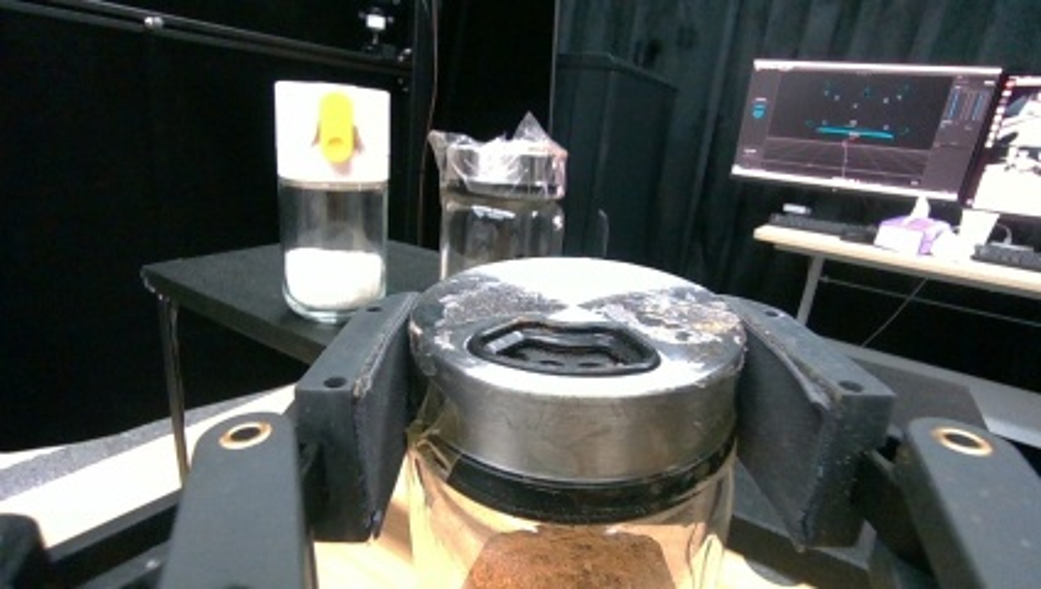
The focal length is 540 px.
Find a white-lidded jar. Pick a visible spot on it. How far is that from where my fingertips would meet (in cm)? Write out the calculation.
Where the fingertips would meet: pixel (561, 325), depth ≈ 11.2 cm
White-lidded jar: pixel (330, 116), depth ≈ 25.7 cm
Forward = object depth − fingertip depth = 25.7 − 11.2 = 14.5 cm
Right of the fingertips ≈ -10.0 cm
Down from the fingertips ≈ -9.2 cm
Total distance = √(forward² + right² + down²) = √(14.5² + (-10.0)² + (-9.2)²) = 19.9 cm
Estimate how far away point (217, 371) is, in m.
1.336
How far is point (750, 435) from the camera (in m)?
0.085
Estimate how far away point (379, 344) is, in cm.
7.9
